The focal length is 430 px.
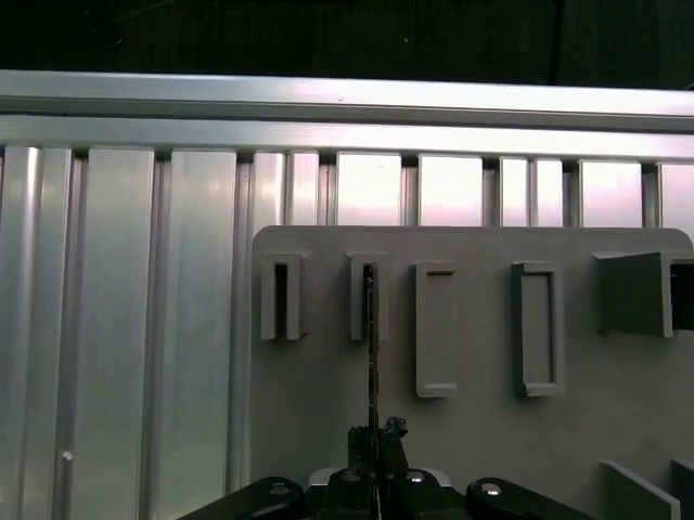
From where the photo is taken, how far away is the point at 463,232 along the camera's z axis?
0.200 meters

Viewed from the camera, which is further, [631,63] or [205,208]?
[631,63]

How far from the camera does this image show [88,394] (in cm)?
19.8

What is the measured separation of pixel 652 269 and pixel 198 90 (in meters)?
0.213

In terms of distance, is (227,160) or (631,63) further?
(631,63)

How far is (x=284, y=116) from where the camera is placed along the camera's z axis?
8.25 inches

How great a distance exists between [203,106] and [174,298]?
0.306 feet

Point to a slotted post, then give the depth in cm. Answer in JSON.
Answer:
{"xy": [357, 298], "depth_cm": 18.8}

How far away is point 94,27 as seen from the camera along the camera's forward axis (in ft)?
3.468

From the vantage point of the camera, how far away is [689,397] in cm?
19.8

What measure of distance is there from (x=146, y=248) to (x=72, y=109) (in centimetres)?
7.9

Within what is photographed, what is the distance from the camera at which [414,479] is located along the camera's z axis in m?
0.118

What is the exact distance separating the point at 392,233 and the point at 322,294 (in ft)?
0.139

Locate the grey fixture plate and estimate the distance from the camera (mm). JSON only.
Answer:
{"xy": [315, 411], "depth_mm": 194}

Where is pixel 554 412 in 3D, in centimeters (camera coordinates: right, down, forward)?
(9.6, 6.7, 19.6)

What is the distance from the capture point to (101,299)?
0.200 metres

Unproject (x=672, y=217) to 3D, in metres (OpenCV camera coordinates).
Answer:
(0.161, -0.024, 0.209)

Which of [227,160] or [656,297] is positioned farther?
[227,160]

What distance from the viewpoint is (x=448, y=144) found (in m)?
0.208
